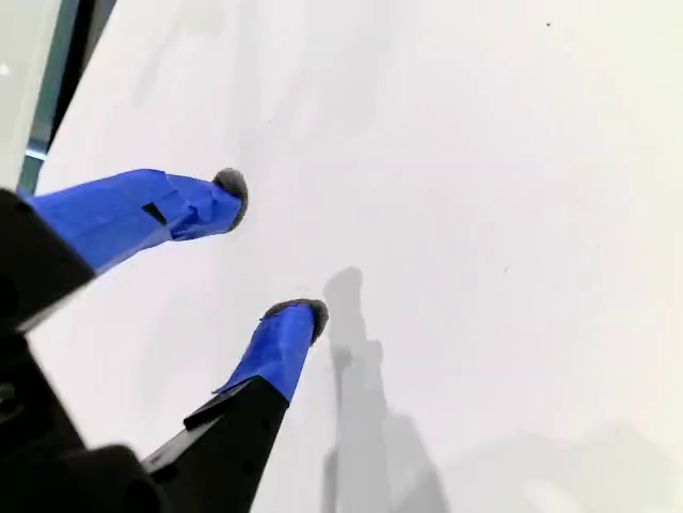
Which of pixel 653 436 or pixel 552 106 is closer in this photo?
pixel 653 436

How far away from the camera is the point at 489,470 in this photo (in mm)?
111

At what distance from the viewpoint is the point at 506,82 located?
5.07 inches

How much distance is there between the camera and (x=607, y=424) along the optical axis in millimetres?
94

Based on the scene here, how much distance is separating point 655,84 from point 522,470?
0.086m

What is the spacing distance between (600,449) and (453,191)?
0.232ft

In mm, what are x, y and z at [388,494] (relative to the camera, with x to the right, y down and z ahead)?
(12, 63, 129)

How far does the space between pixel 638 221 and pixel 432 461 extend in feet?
0.241

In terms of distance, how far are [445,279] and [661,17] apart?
0.075 meters

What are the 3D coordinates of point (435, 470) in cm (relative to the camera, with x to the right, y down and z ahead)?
(2.2, 5.3, 12.1)

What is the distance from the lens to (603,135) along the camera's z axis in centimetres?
10.7

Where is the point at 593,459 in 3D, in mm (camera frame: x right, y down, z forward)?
(49, 40, 95)

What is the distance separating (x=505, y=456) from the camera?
10.8 cm

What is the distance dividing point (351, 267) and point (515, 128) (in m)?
0.063

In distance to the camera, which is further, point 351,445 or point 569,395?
point 351,445

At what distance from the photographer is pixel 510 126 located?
126 mm

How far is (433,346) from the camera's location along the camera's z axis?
12.9 cm

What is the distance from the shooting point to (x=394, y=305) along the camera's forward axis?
0.140m

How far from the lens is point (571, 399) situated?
100 mm

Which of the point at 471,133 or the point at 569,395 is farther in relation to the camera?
the point at 471,133
